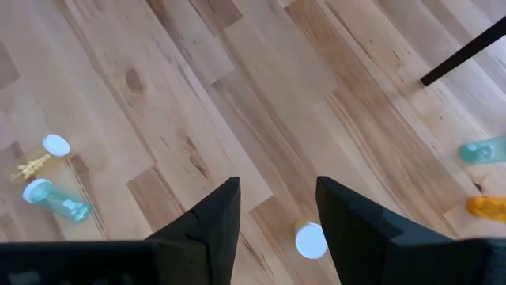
The arm's lateral step to align the jaws with the green-bodied bottle seen at (484, 151) is 22.7 centimetres to the right.
For alignment with the white cap seen at (55, 143), the direction of travel is left.
Counting only the direction the gripper points, the green-bodied bottle seen at (484, 151) is ahead of the jaw tips by 15.2 centimetres.
Counting only the direction the gripper points, the white cap seen at (55, 143) is ahead of the jaw tips by 16.7 centimetres.
